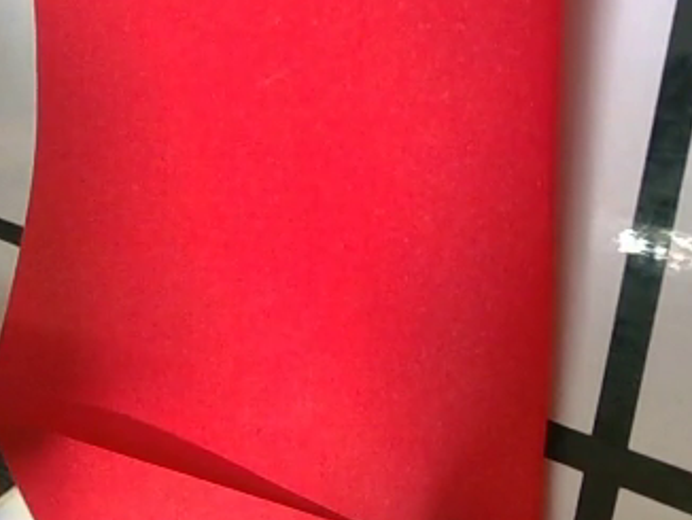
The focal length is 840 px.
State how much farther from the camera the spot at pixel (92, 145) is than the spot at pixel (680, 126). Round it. Behind the spot at pixel (680, 126), at a greater camera distance, sits the spot at pixel (92, 145), by 6 centimetres.
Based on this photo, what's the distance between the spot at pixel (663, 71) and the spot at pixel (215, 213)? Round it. From the spot at pixel (663, 71) to the spot at pixel (215, 213) it is 6 centimetres.
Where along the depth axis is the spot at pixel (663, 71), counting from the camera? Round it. The estimated depth of the spot at pixel (663, 71) from the camera is 8 centimetres.
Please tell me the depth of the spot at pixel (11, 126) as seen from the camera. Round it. Seen from the camera, the spot at pixel (11, 126) lies at a depth of 16 centimetres.
